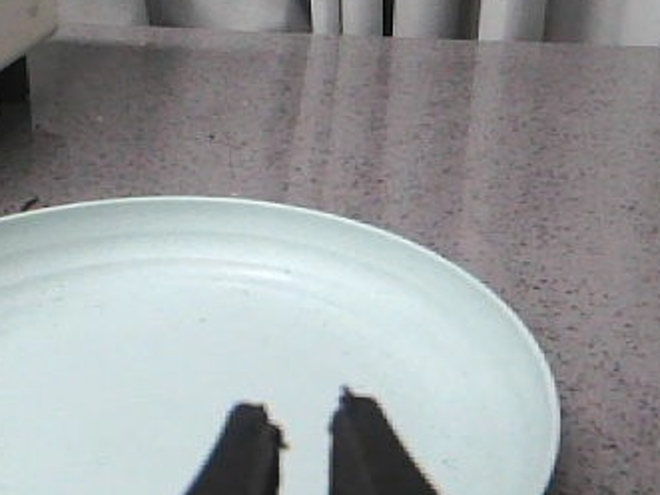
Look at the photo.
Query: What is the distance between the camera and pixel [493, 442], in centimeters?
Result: About 24.9 cm
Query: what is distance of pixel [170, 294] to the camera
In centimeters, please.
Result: About 31.9 cm
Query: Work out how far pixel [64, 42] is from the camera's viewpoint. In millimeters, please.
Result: About 606 mm
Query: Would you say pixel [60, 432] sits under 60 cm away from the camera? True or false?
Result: True
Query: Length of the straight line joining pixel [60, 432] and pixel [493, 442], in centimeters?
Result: About 11.2 cm
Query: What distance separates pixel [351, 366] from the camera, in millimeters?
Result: About 288 mm
